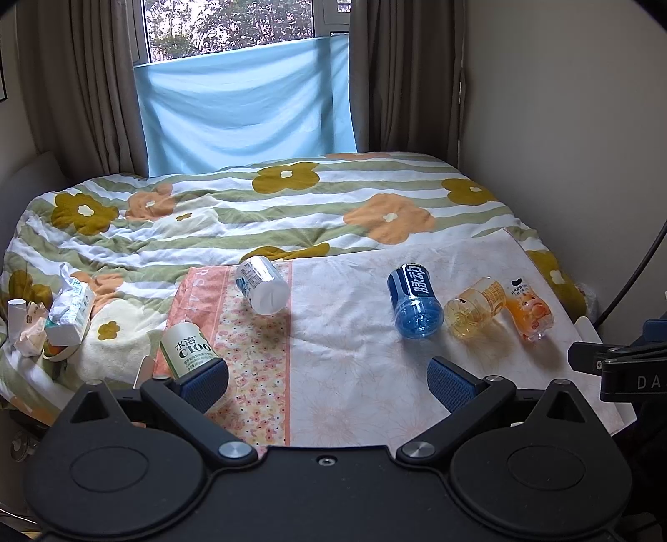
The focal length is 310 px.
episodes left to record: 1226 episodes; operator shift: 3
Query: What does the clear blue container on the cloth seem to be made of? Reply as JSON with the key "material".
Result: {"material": "plastic"}
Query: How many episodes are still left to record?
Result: There are 1226 episodes left to record.
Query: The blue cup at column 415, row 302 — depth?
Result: Depth: 0.380 m.
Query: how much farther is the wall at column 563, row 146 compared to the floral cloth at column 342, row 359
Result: 0.345 m behind.
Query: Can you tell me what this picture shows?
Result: A dark two-armed gripper is in front of a bed with a striped, flowery cover, where several cups and plastic containers lie on a pale cloth near a curtained window.
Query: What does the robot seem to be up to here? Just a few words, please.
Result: Handling cups and cut bottles
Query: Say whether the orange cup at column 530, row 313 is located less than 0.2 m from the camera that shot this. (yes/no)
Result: No.
